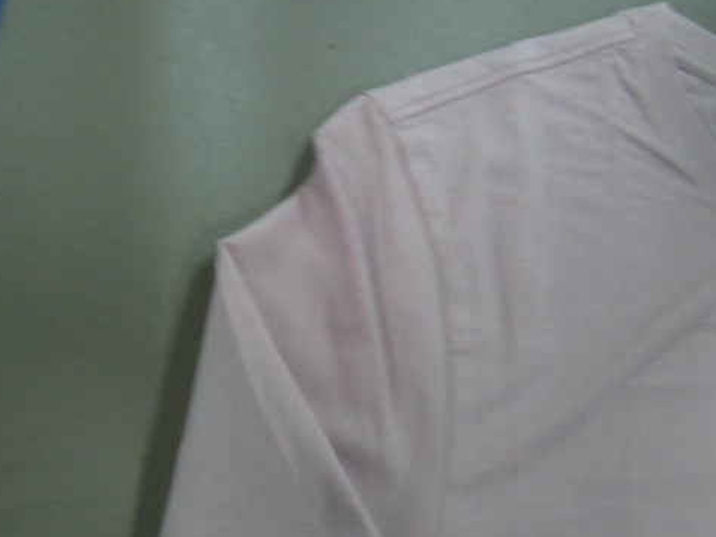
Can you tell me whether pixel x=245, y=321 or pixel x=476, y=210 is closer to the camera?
Pixel x=245, y=321 is in front.
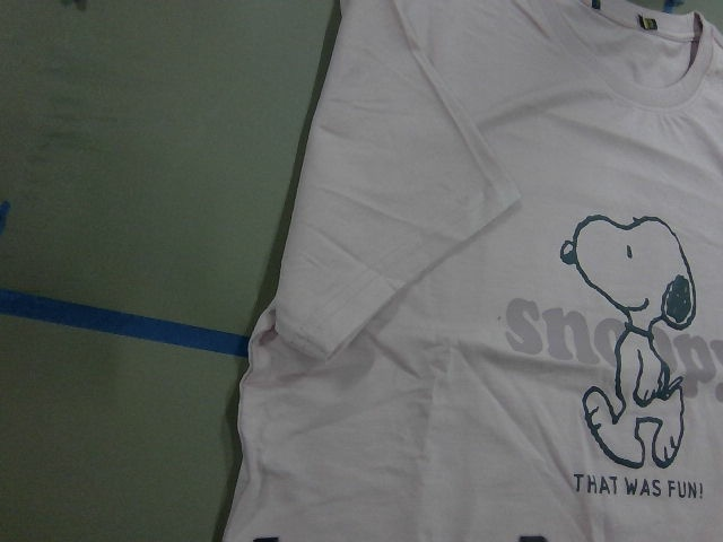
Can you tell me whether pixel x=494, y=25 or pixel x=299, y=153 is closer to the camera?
Pixel x=299, y=153 is in front.
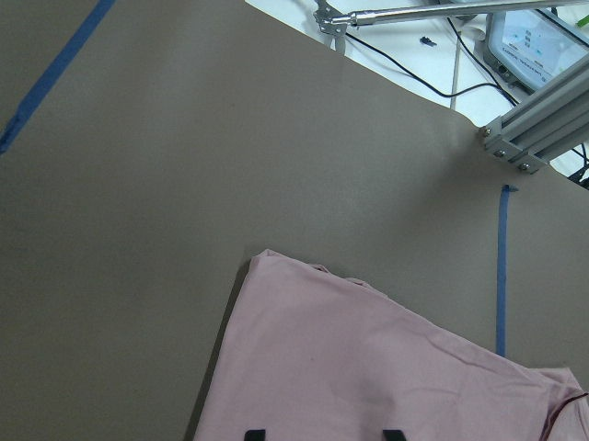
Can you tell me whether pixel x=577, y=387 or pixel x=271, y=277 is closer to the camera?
Pixel x=271, y=277 is in front.
